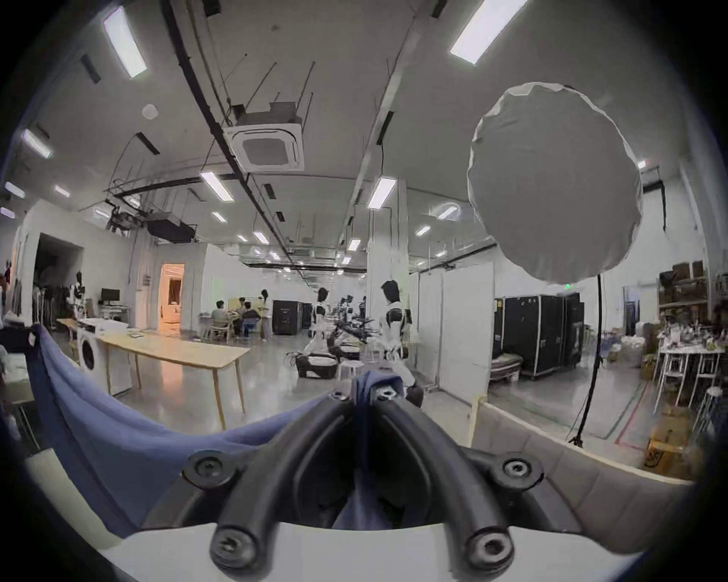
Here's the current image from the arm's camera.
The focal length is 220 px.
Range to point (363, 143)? 4.419m
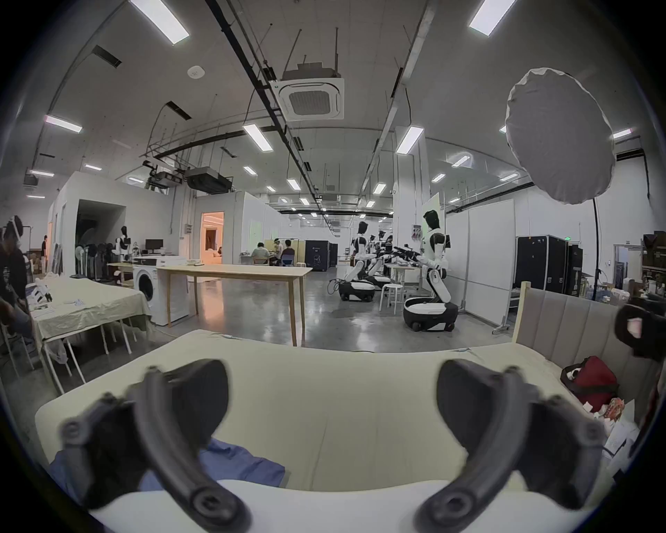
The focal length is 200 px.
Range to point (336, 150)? 6.906m
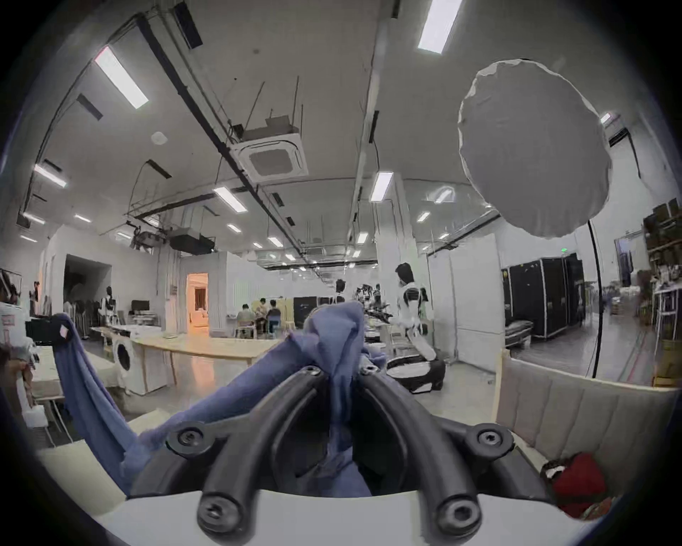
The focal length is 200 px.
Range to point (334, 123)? 3.914m
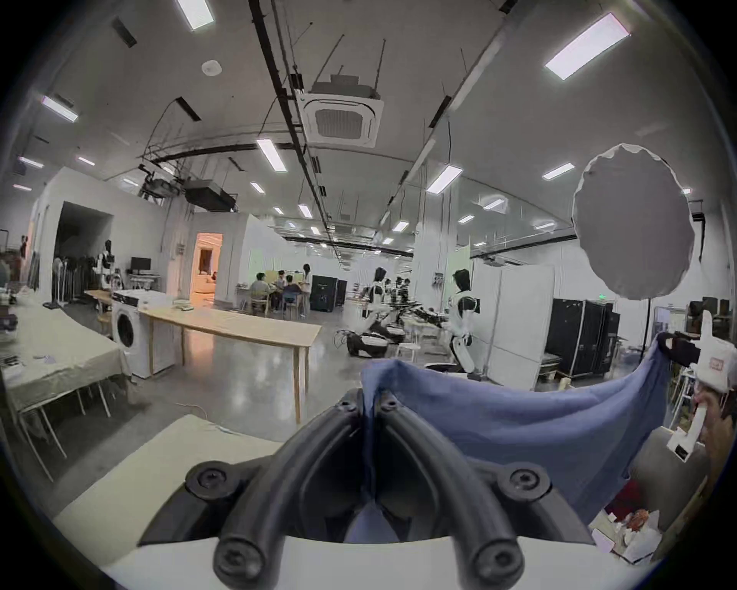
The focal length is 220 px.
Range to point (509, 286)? 2.784m
